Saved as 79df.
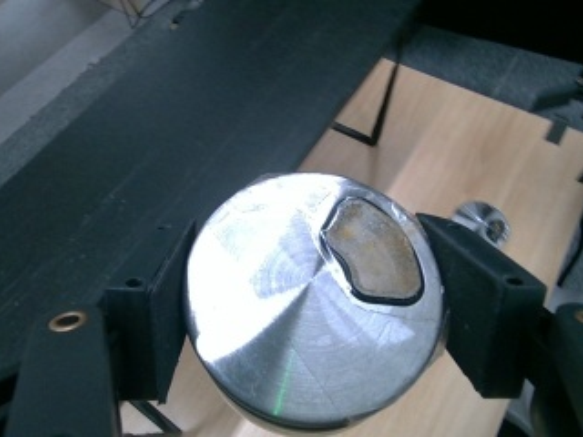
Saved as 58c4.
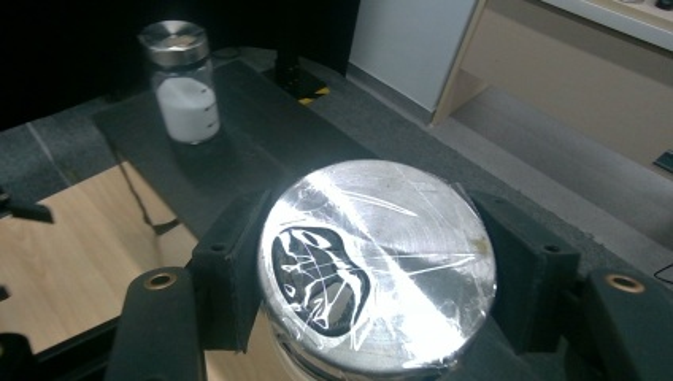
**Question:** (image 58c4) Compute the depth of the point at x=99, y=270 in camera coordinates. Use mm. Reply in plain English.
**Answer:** I'd say 572 mm.

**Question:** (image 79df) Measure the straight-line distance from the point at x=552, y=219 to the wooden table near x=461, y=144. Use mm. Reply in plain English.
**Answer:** That's roughly 190 mm.

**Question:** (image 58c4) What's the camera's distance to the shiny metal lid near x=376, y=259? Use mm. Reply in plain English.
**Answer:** About 81 mm.

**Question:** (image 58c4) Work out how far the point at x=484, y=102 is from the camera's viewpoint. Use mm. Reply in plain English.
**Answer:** I'd say 2289 mm.

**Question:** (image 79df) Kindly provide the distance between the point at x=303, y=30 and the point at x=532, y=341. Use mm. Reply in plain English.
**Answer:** I get 413 mm.

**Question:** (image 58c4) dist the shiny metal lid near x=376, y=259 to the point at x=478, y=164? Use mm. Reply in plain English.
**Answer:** 1956 mm or so.

